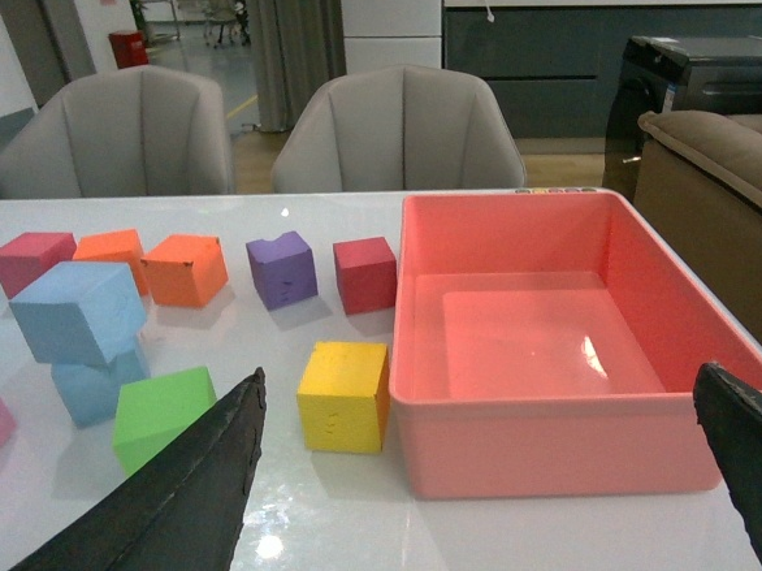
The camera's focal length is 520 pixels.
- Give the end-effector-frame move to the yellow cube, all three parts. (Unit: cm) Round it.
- 6 centimetres to the left / 20 centimetres down / 20 centimetres forward.
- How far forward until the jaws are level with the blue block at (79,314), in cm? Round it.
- 24 centimetres.
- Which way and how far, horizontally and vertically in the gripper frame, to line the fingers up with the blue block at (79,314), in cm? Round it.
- 26 centimetres to the left / 15 centimetres down.
